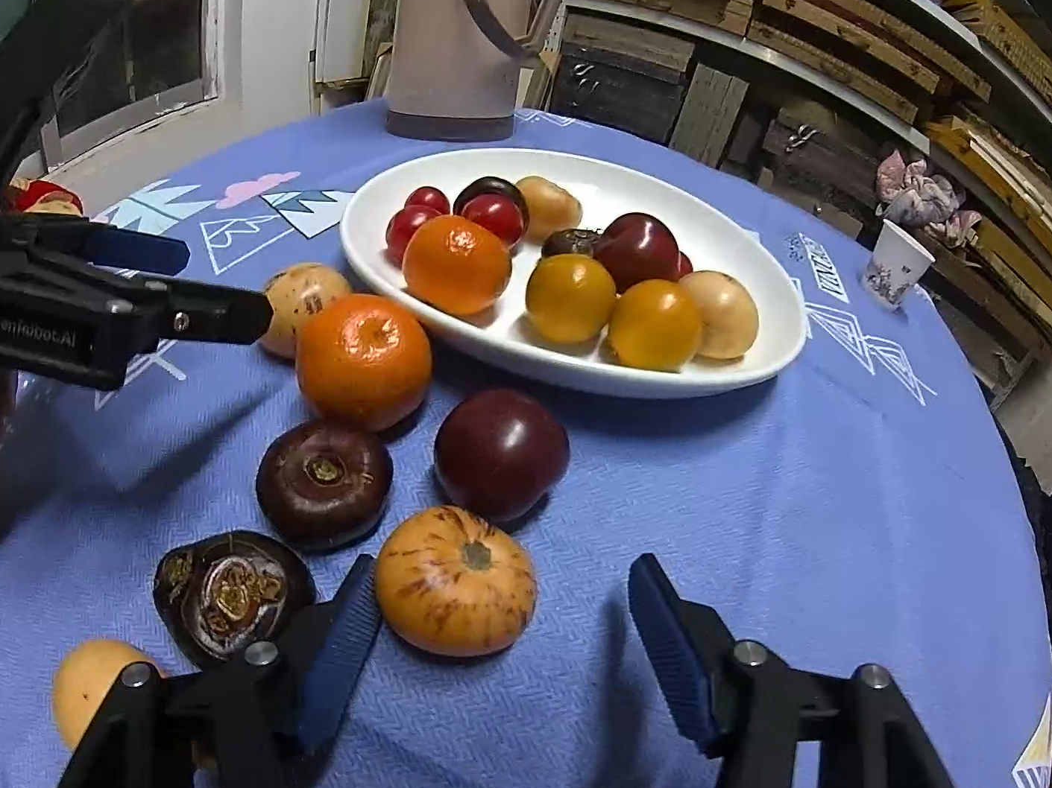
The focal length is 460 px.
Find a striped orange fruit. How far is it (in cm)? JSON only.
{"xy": [455, 580], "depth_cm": 9.8}
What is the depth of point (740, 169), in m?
1.217
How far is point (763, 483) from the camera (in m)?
0.170
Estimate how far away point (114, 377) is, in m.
0.076
